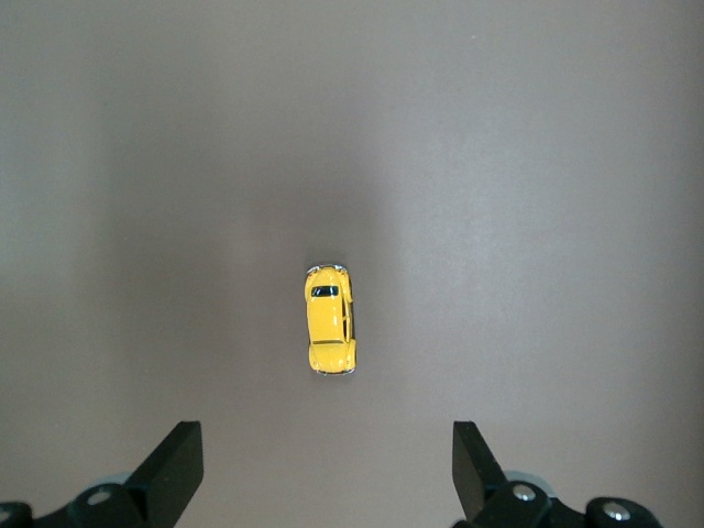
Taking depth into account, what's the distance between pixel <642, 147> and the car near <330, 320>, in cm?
33.4

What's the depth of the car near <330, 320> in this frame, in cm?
40.8

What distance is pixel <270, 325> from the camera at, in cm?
45.0

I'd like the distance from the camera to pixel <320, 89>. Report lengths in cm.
41.9

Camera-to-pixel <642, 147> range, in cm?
39.3

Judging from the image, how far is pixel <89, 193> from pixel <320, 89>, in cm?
27.2

